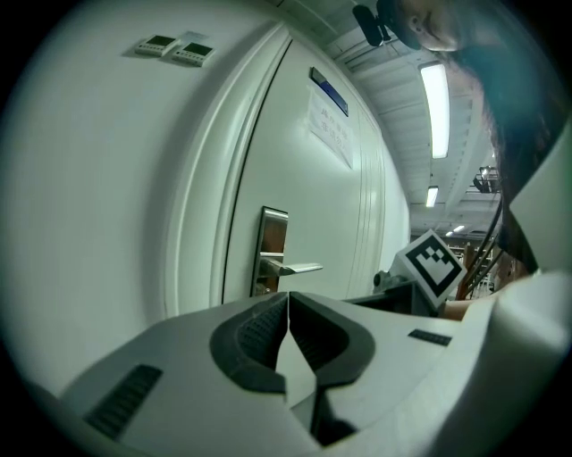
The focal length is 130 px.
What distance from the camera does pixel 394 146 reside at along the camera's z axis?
1505 millimetres

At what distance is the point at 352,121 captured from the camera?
58.0 cm

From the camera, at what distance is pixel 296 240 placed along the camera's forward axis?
1.176 ft

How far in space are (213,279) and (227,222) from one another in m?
0.114

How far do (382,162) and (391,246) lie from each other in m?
0.923

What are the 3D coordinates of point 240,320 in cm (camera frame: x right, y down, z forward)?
(-2.5, 5.0, 6.1)

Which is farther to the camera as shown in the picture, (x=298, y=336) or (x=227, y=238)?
(x=227, y=238)

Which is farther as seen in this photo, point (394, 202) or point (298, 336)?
point (394, 202)

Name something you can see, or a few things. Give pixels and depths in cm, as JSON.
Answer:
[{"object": "paper notice", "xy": [328, 126], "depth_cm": 43.6}, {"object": "plate", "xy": [271, 250], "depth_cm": 29.6}]

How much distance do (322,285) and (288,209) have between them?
0.298m

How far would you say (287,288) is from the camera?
1.140 ft

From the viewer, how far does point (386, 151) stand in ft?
3.775

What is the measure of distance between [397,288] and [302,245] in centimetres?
28.7

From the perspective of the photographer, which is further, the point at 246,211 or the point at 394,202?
the point at 394,202

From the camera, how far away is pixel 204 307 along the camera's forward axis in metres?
0.211

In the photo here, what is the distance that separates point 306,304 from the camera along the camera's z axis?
8.4 cm

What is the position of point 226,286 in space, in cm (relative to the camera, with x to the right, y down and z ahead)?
(-12.2, 11.8, 24.7)

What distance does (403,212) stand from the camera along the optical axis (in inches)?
77.00
